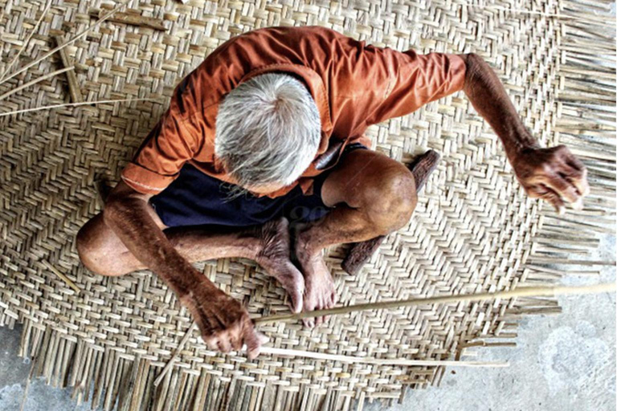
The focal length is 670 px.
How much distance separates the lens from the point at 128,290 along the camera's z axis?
172cm

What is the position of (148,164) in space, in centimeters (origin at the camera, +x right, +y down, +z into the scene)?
(-32, -8, 134)

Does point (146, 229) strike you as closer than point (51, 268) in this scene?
Yes

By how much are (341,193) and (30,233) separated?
0.82 meters

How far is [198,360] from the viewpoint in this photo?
1.73 metres

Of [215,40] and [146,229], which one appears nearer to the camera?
[146,229]

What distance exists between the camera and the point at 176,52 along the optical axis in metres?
1.75

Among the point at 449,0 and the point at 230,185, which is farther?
the point at 449,0

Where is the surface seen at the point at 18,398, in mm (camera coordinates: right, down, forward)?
(-830, 554, 1916)

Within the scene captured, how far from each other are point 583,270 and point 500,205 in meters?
0.31

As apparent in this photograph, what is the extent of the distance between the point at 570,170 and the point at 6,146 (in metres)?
1.35

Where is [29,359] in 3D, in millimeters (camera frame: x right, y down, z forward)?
(-789, 435, 1890)

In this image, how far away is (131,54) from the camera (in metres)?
1.74

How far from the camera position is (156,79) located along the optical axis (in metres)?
1.74

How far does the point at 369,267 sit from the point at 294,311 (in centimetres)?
23

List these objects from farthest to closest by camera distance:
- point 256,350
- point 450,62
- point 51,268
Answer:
point 51,268 → point 450,62 → point 256,350

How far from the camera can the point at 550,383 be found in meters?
2.01

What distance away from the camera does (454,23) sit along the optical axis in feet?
5.97

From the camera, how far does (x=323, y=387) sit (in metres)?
1.76

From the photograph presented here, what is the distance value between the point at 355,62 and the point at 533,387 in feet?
4.02

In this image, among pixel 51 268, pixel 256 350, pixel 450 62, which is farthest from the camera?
pixel 51 268

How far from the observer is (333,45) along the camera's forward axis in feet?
4.31

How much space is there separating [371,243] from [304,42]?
23.8 inches
